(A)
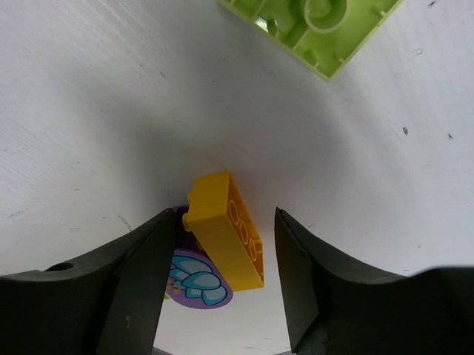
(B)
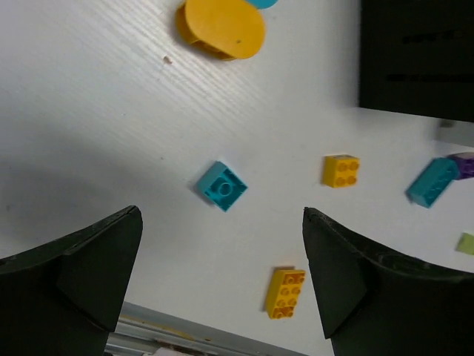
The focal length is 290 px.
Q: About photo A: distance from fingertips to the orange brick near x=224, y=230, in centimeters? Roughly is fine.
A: Around 2 cm.
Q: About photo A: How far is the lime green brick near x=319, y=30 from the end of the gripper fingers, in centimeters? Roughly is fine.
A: Around 9 cm.
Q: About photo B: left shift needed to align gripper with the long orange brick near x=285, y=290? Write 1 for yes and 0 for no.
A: 0
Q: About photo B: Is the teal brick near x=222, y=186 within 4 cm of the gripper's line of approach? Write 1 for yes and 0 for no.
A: 0
